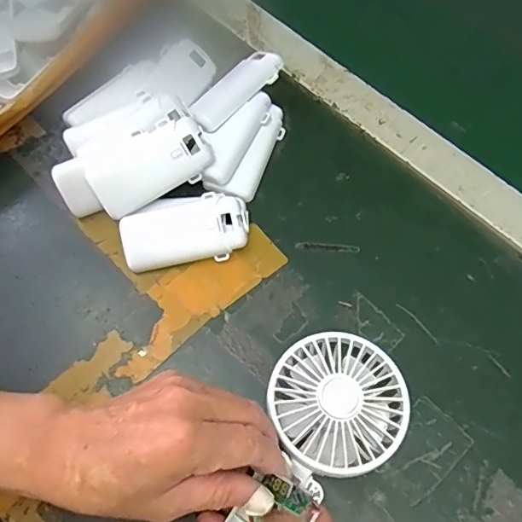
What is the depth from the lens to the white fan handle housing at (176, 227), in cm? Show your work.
Edge pixels: (120, 240), (248, 222)
Actual span parallel to the image plane: about 10.1 cm
Span in pixels = sqrt((248 - 120)^2 + (240 - 222)^2) = 129 px
Focal length: about 500 px
Depth = focal length * actual span / span in pixels = 500 * 10.1 / 129 = 39.1 cm
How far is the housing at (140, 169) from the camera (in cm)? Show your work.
Edge pixels: (94, 194), (200, 137)
Actual span parallel to the image plane: about 9.3 cm
Span in pixels = sqrt((200 - 94)^2 + (194 - 137)^2) = 120 px
Depth = focal length * actual span / span in pixels = 500 * 9.3 / 120 = 38.8 cm
